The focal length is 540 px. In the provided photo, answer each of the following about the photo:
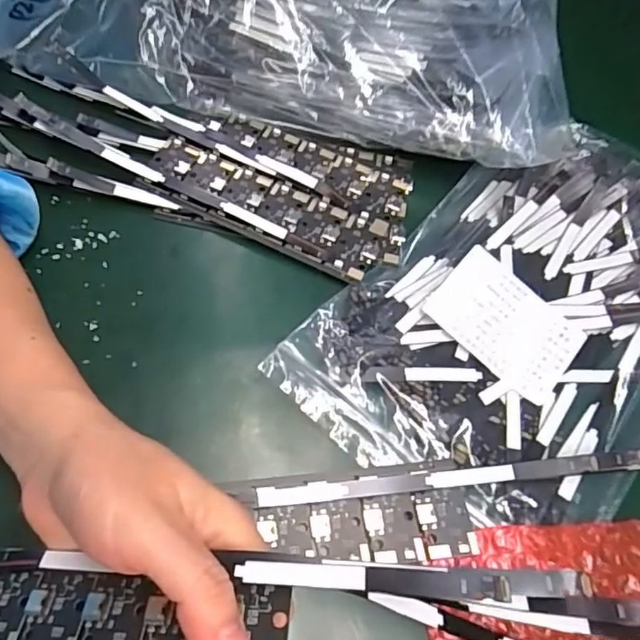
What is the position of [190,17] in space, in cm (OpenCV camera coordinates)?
(-7.5, -16.8, 30.6)

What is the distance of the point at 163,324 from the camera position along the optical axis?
10.06 inches

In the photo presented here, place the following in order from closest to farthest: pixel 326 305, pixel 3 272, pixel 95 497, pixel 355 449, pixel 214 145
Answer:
pixel 95 497, pixel 3 272, pixel 355 449, pixel 326 305, pixel 214 145

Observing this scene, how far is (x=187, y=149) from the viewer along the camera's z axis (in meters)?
0.304

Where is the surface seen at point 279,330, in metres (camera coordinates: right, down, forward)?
(-0.021, 0.006, 0.254)

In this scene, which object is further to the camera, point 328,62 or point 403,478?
point 328,62

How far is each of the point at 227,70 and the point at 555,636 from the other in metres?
0.320

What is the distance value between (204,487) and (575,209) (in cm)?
25.6

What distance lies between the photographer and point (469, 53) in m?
0.313

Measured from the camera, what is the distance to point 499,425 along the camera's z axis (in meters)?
0.256

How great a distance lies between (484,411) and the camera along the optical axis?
0.840 ft

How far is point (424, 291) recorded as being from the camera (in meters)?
0.279

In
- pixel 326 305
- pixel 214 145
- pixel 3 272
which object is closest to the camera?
pixel 3 272

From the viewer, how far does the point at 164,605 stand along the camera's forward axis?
0.497 feet

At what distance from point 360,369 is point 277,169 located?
12.8 centimetres

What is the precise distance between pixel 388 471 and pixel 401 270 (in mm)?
108

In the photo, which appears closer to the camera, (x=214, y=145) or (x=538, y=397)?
(x=538, y=397)

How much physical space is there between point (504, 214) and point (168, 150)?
0.188 m

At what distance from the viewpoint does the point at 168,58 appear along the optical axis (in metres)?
0.315

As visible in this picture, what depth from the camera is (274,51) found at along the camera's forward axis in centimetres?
31.4

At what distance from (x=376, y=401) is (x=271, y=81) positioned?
195 millimetres

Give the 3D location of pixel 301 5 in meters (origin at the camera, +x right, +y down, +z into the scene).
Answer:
(-0.014, -0.175, 0.318)

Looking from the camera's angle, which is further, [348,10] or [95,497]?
[348,10]
